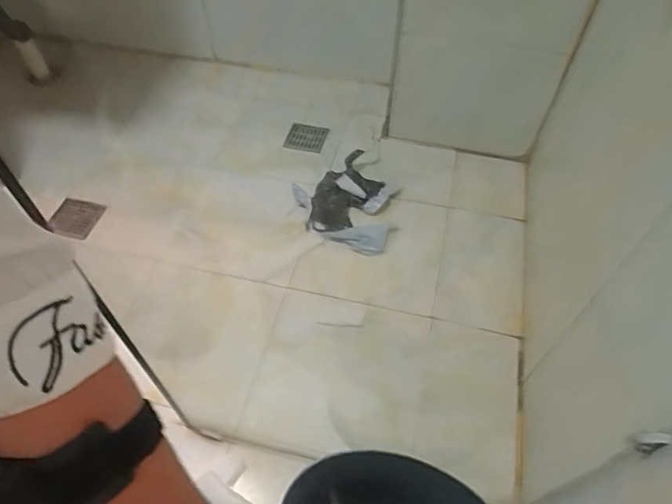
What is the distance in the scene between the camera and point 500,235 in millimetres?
1076

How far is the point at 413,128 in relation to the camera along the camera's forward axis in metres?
1.47

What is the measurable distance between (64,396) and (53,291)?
1.95 inches

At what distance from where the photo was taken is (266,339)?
0.96m

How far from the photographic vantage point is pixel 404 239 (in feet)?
3.52

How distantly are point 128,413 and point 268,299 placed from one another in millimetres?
771

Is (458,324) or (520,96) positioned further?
(520,96)

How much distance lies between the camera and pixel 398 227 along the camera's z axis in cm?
109.1

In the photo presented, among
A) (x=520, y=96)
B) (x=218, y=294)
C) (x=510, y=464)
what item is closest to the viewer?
(x=510, y=464)

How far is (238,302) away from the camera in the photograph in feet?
3.32

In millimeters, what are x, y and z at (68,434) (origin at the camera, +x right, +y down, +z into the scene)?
(-125, 85, 225)

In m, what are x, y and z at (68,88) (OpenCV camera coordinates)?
(-0.800, -0.490, 1.452)

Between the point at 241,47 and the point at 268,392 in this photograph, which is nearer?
the point at 268,392

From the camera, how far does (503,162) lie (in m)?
1.20

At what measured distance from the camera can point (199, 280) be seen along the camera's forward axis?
1043 millimetres

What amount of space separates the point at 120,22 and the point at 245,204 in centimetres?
77.8

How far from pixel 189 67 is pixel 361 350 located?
107.7 cm

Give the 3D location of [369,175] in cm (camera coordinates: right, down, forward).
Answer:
(8.2, -19.0, 122.6)

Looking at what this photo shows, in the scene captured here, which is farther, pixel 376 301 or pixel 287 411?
pixel 376 301

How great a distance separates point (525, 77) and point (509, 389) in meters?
0.72

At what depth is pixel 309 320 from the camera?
977mm

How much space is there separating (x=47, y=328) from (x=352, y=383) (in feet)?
2.34

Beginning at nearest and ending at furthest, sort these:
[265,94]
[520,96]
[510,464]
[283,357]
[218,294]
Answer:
1. [510,464]
2. [283,357]
3. [218,294]
4. [520,96]
5. [265,94]
